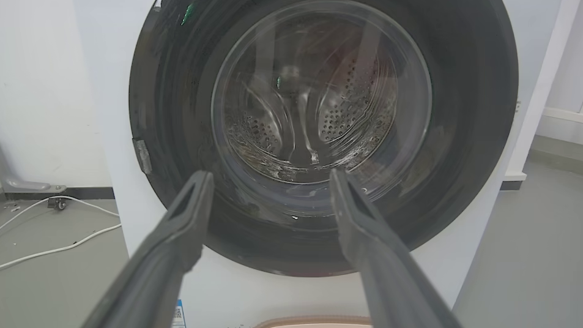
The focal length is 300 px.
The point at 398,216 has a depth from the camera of 46.6 centimetres.
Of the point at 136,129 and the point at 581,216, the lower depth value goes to the point at 136,129.
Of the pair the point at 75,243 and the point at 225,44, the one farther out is the point at 75,243.
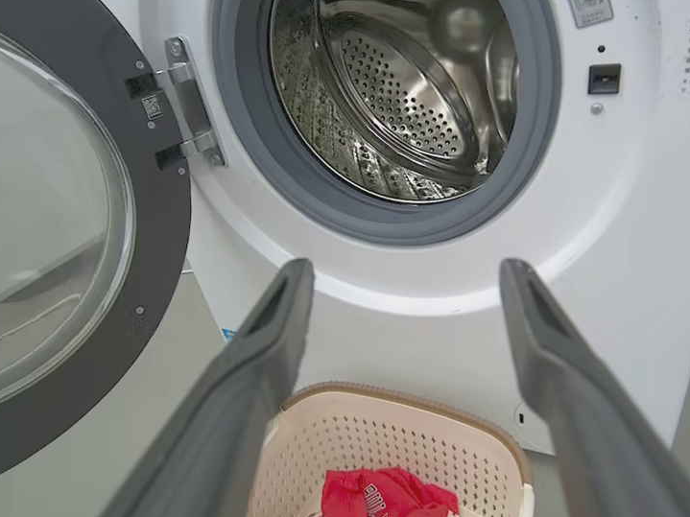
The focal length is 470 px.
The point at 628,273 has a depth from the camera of 39.0 centimetres.
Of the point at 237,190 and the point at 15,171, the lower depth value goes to the point at 15,171.
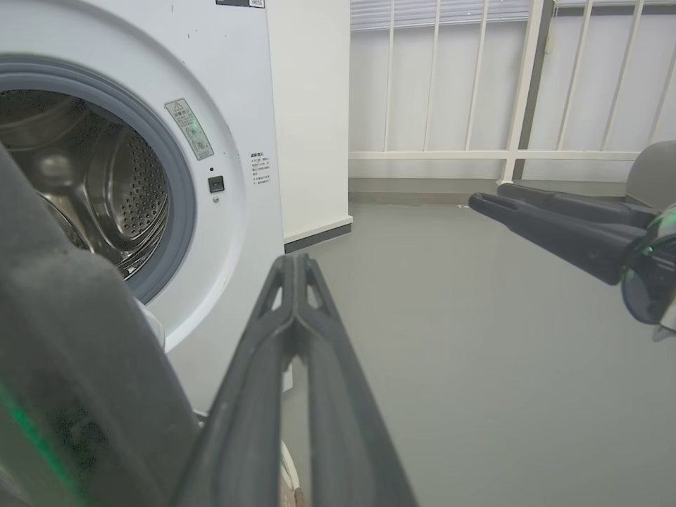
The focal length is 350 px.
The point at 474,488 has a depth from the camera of 58.4 centimetres.
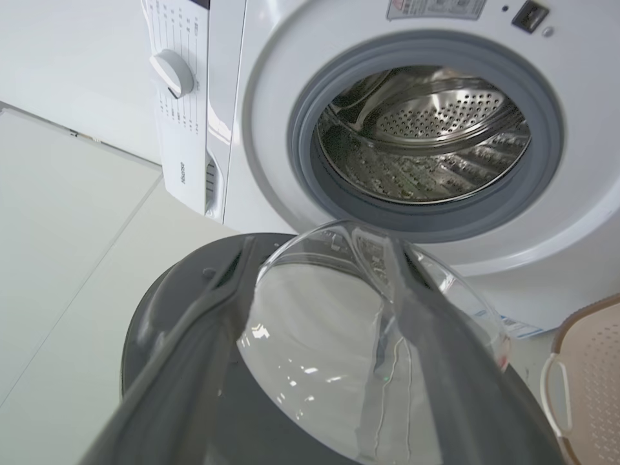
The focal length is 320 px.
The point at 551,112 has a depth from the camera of 32.0 centimetres.
